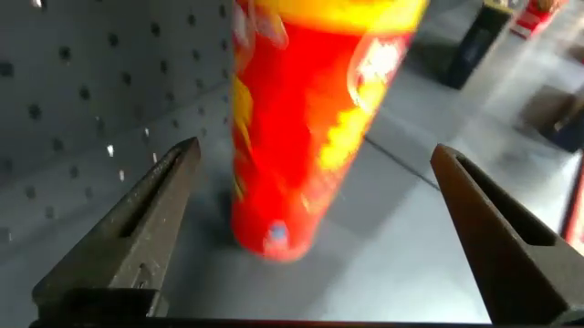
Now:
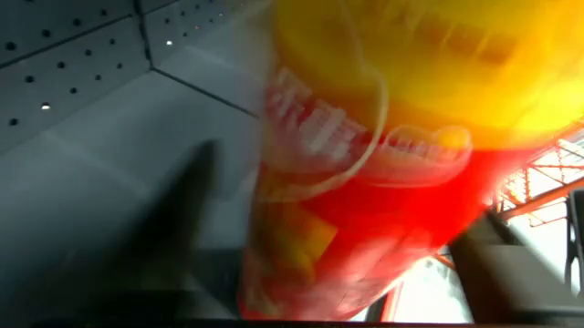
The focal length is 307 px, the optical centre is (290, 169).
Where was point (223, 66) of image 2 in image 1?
hidden
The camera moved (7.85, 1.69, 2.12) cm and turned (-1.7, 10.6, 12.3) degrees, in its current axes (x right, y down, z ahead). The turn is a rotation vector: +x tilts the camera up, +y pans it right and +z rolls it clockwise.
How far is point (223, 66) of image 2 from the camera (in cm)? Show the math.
In image 1: hidden, so can't triangulate
Estimated depth ≈ 34.0 cm
